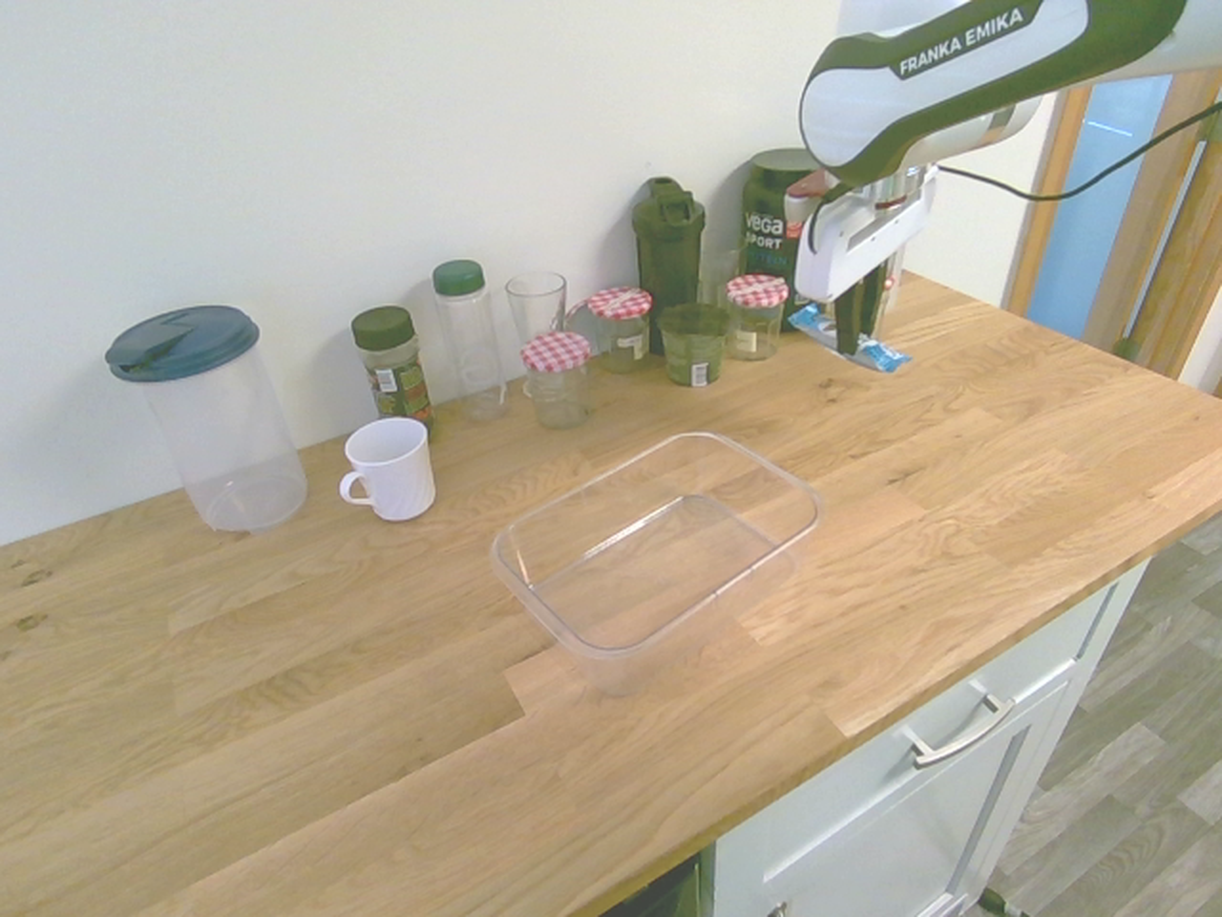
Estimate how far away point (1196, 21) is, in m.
0.360
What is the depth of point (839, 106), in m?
0.521
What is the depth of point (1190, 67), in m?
0.387
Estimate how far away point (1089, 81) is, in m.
0.408
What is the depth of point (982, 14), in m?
0.422
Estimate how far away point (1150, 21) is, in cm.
36.6
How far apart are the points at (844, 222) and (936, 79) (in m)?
0.197
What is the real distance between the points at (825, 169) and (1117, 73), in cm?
19.8
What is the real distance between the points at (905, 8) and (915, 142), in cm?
13.8
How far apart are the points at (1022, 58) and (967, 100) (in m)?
0.039
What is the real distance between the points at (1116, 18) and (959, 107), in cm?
9.3
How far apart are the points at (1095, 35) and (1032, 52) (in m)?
0.033
